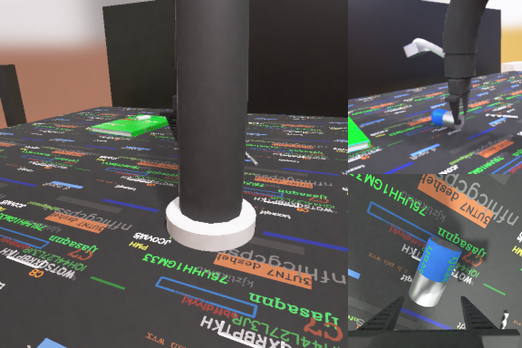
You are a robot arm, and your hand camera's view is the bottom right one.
> Depth ordering question: the battery at <433, 271> in front of the spot at <366, 239> relative to the camera? Yes or no?
Yes
> How far away does the spot at <420, 292> sit from the point where this was shot in cm? Round it. Tell me briefly.
It's 13 cm away.
> What's the additional depth of the spot at <476, 304> compared with the spot at <402, 183> in cm? Round it. Tell me briefly.
My estimate is 4 cm.
> Calculate the distance from the spot at <409, 275> to the battery at <433, 271>. I need it in cm. Round it. Tell me briefly.
My estimate is 5 cm.
